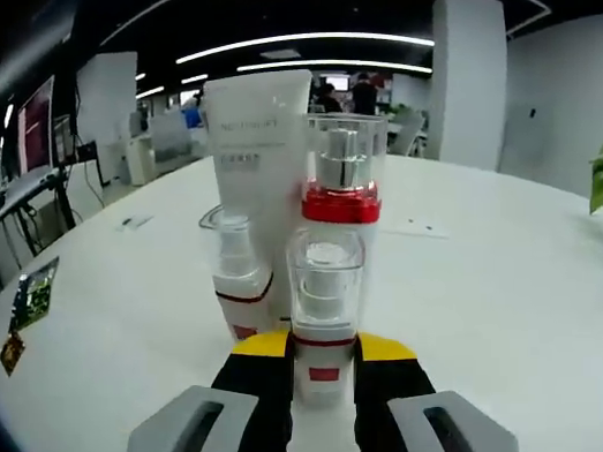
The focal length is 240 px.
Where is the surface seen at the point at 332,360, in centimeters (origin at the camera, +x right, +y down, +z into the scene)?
(1.3, 5.9, 9.5)

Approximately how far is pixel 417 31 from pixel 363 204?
4958mm

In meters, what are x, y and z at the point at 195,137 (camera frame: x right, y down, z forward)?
(-1.169, -0.946, 2.354)

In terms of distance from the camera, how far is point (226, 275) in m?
0.118

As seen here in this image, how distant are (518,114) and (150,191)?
351.6 cm

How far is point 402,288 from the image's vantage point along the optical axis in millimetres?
233

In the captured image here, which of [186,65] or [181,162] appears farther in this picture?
[186,65]

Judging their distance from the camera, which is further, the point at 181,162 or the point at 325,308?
the point at 181,162

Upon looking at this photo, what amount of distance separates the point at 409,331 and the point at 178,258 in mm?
281

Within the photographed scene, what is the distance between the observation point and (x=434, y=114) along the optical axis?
7.273 feet

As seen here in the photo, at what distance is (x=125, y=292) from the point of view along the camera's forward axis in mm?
226

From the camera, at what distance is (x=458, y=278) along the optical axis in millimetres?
236

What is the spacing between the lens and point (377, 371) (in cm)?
7.1

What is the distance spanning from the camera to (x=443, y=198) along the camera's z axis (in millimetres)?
454

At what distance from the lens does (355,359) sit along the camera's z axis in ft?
0.309

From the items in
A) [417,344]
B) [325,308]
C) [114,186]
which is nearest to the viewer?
[325,308]

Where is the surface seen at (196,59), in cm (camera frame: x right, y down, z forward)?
(-238.4, -359.5, 405.5)

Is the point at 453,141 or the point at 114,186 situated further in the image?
the point at 114,186

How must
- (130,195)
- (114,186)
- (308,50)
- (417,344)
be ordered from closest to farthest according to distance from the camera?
(417,344)
(130,195)
(114,186)
(308,50)

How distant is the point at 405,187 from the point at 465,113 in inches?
87.74

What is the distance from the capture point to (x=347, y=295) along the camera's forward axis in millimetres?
87

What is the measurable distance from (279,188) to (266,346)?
7.4cm

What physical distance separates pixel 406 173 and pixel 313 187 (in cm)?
59.5
